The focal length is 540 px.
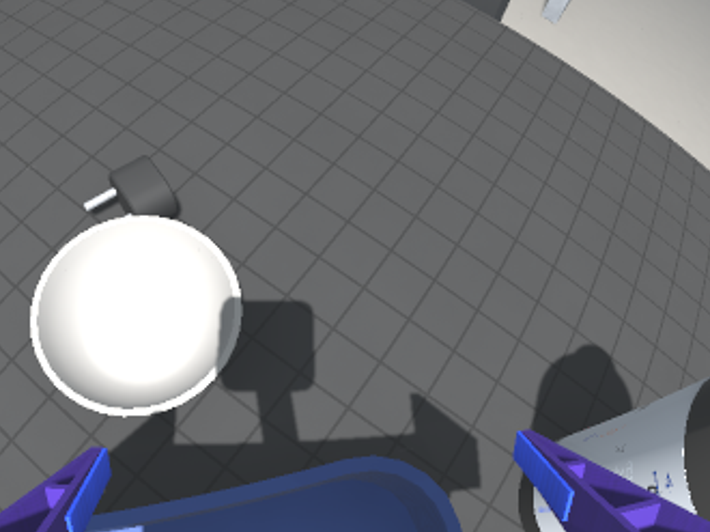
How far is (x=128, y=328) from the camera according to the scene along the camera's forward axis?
232mm

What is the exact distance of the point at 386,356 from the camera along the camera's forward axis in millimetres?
257

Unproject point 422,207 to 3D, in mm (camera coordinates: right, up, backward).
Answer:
(38, 33, -303)

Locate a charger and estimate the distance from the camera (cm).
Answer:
(138, 190), 24.3 cm

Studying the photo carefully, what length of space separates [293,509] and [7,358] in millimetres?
151

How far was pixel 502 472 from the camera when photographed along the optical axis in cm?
24.2

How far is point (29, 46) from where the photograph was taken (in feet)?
1.013

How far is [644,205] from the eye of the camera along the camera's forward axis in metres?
0.348

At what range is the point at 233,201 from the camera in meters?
0.280

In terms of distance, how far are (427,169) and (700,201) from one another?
23.7cm

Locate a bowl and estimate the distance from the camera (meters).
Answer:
[136, 315], 0.236 meters

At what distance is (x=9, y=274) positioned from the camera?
234 mm

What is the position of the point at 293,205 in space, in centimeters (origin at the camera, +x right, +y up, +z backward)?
(-3.2, 3.2, -28.6)

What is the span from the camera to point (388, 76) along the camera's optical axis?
0.350 meters

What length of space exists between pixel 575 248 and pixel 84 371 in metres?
0.278

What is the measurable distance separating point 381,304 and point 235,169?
10.9 centimetres
